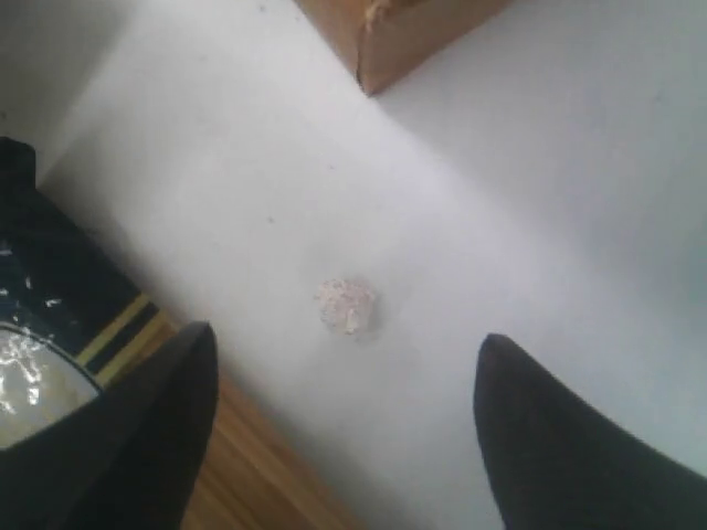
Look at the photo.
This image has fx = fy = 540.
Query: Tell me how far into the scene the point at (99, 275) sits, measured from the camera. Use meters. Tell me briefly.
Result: Looks like 0.159 m.
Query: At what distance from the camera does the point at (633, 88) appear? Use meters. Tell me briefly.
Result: Somewhere near 0.162 m.
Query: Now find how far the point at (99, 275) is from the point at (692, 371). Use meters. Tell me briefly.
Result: Roughly 0.173 m.
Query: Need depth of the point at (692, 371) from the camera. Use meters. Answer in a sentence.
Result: It's 0.158 m away.
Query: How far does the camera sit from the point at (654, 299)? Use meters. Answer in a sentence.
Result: That's 0.160 m.
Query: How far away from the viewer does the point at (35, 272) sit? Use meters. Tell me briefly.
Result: Somewhere near 0.151 m.
